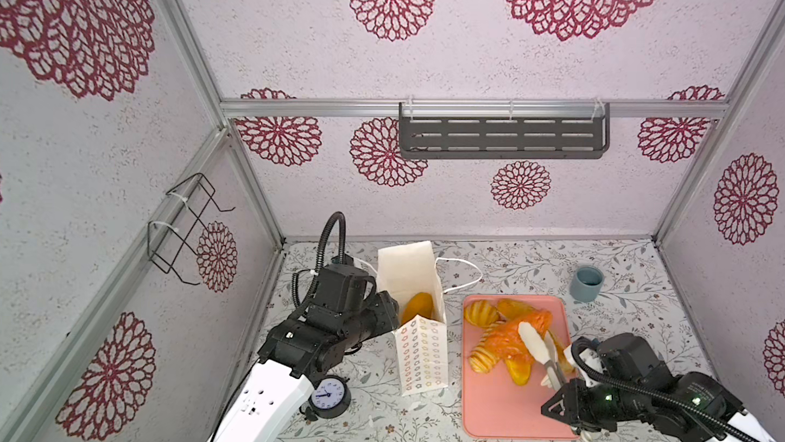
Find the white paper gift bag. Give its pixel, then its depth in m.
(421, 344), 0.801 m
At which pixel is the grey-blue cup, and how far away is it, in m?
(586, 284), 1.049 m
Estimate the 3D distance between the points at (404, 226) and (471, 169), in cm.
28.8
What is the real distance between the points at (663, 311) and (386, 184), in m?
0.83
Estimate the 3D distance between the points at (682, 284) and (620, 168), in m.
0.40
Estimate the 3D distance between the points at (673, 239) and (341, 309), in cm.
110.0
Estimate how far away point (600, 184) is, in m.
1.15
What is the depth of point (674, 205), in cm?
117.4
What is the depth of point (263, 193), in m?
1.14
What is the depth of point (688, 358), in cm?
98.5
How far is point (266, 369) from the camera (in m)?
0.47
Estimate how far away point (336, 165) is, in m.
1.09
